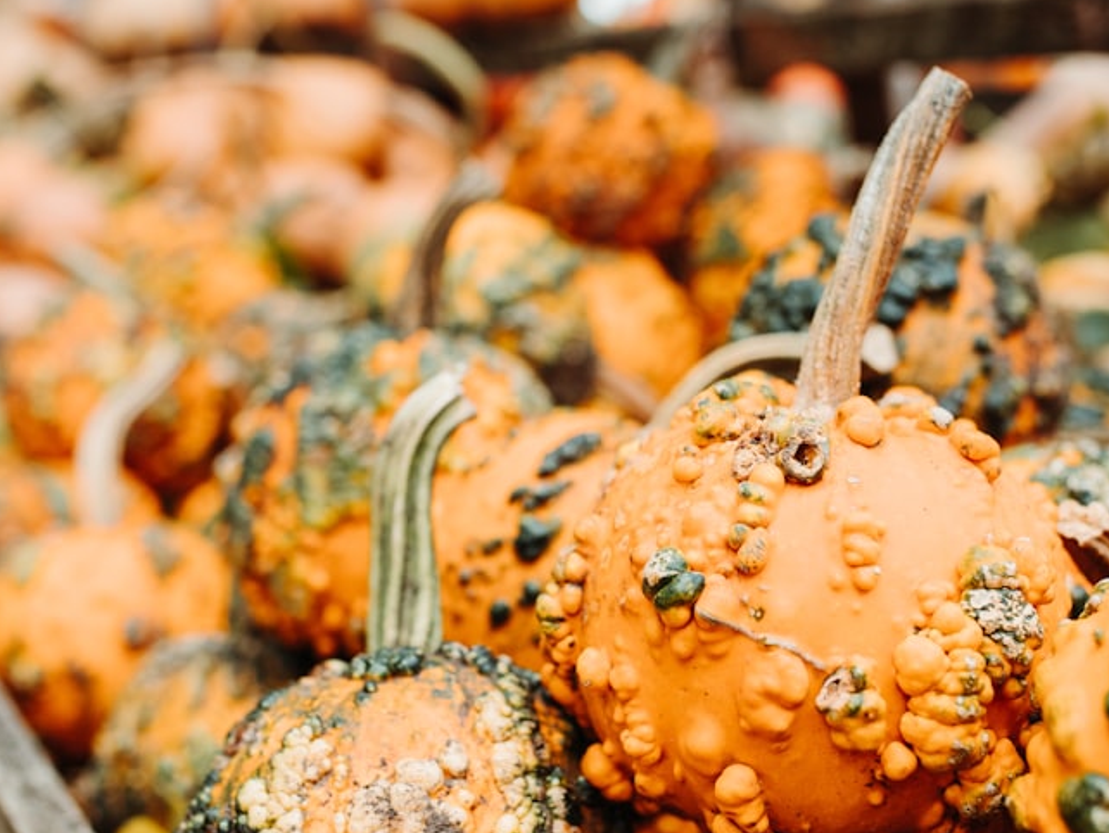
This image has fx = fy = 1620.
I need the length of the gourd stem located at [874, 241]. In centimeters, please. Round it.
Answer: 8 cm
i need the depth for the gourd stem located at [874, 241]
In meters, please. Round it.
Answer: 0.36 m
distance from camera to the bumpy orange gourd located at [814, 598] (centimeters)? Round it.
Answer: 32 cm
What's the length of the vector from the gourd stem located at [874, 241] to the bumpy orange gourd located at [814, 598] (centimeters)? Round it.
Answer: 9 cm
